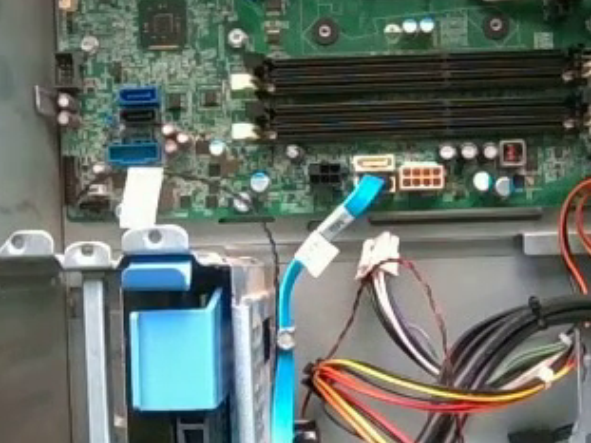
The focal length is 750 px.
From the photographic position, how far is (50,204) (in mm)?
336

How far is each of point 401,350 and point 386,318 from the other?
3.0cm

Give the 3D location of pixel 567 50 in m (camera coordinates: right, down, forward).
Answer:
(0.118, -0.074, 0.326)

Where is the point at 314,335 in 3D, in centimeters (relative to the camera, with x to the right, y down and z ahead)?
(0.9, 5.2, 34.2)

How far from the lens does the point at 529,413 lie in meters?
0.338

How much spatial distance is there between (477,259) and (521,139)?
0.057 meters

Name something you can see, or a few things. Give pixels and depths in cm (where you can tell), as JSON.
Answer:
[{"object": "disk", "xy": [177, 364], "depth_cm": 19.4}, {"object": "blue cable", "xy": [284, 381]}]

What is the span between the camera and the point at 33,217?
12.50 inches

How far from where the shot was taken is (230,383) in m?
0.212

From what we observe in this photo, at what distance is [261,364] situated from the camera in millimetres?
243

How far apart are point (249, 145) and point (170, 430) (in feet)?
0.543

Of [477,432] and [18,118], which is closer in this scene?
[18,118]

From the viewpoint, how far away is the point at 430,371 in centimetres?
30.7

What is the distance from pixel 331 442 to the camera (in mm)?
340

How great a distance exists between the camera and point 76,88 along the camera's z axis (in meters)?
0.339

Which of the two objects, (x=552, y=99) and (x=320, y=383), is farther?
(x=552, y=99)

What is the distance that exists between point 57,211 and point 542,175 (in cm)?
21.7
